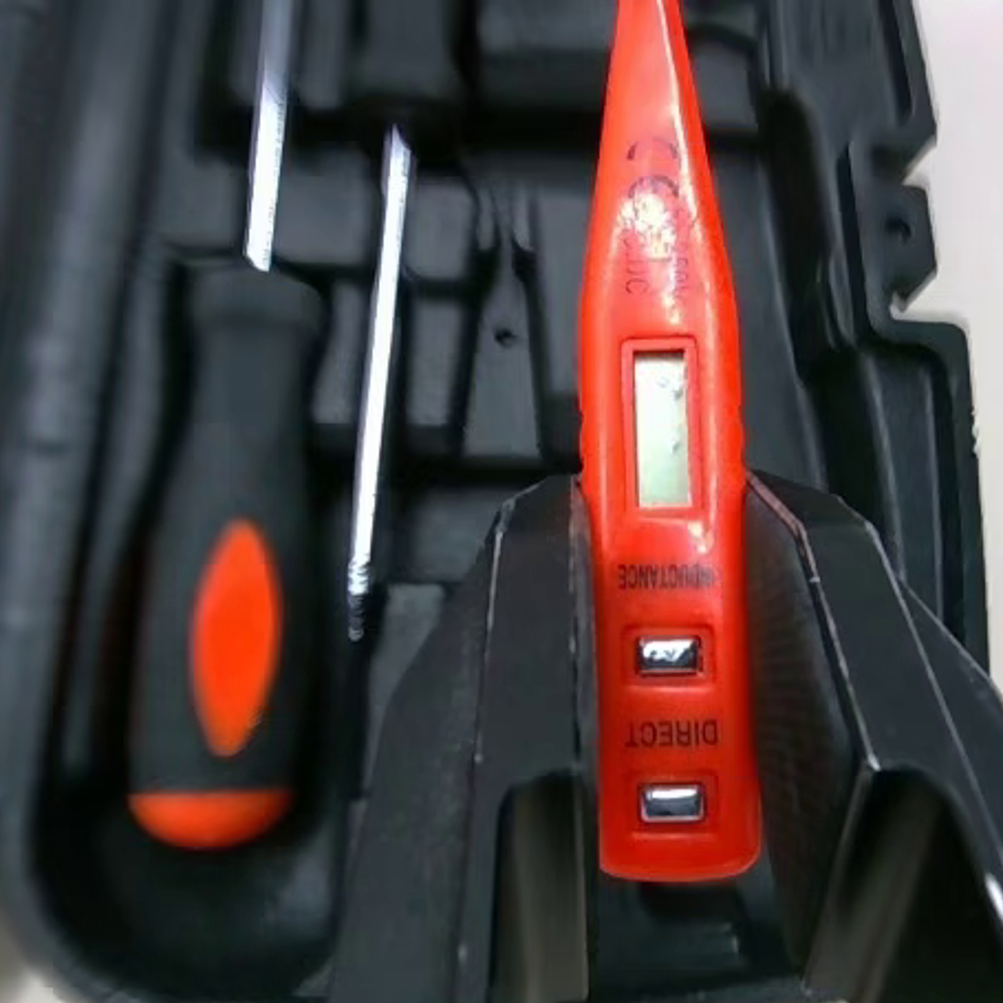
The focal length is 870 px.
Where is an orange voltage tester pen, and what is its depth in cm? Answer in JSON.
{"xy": [658, 329], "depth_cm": 9.5}
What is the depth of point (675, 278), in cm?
9.7
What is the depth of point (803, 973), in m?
0.07
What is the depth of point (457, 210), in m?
0.16
